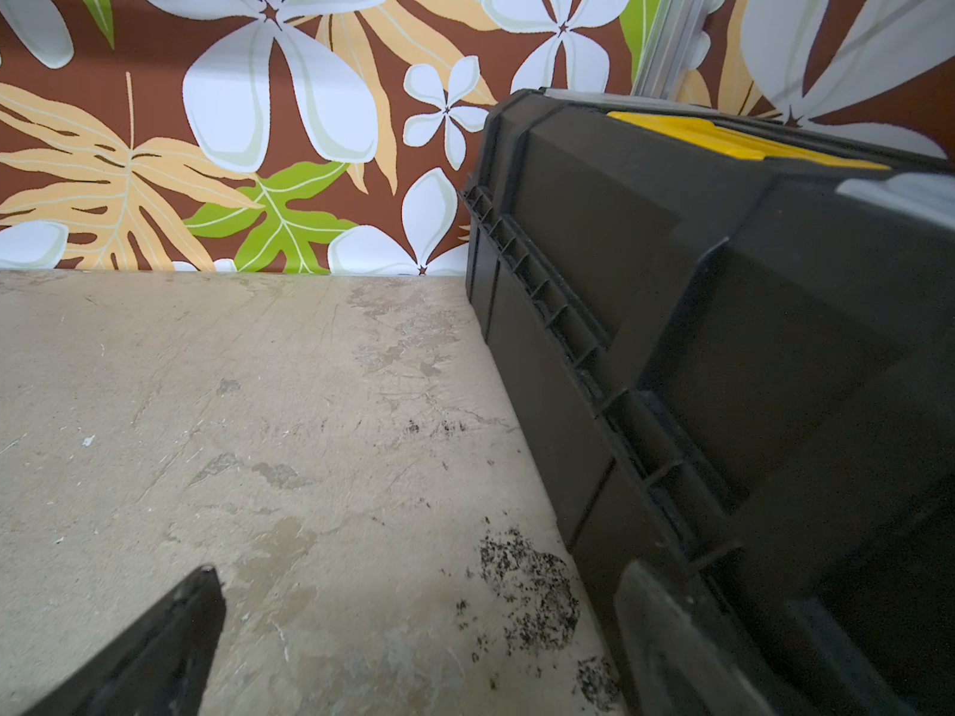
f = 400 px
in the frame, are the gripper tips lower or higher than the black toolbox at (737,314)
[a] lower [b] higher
a
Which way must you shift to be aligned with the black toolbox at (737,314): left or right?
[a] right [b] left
a
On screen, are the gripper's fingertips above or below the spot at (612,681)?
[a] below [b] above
b
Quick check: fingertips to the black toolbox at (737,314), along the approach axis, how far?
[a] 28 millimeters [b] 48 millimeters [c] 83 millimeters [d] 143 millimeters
b
